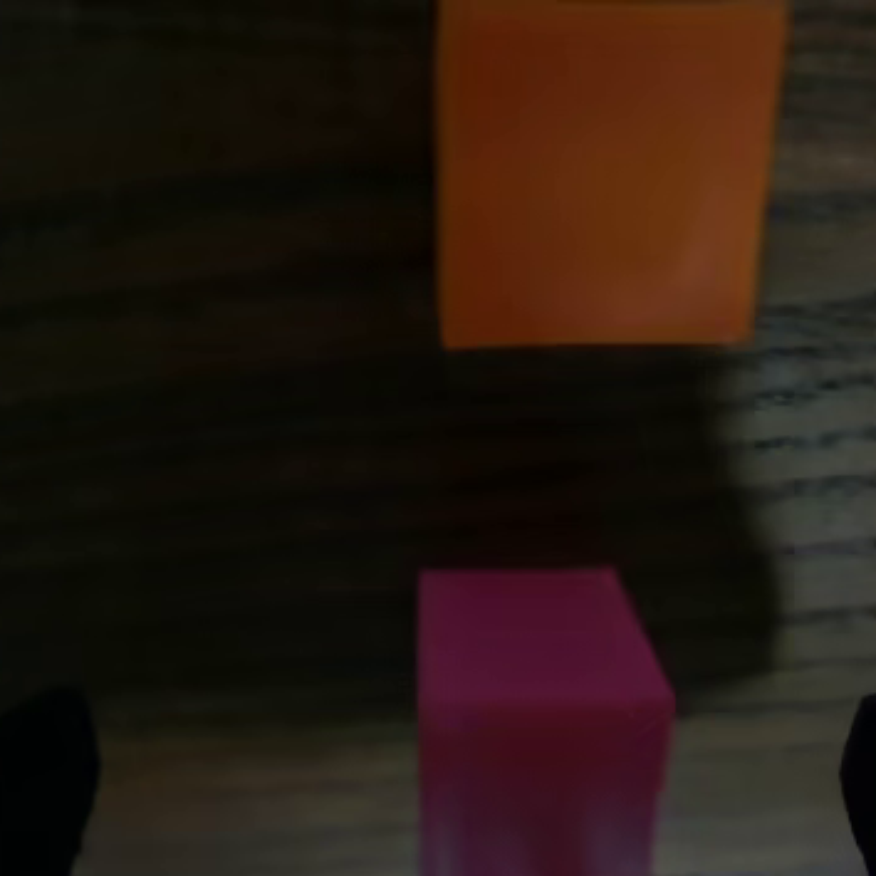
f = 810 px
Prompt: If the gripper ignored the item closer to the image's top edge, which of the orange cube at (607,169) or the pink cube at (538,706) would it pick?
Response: the pink cube

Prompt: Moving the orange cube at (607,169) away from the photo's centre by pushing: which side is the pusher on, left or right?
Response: left

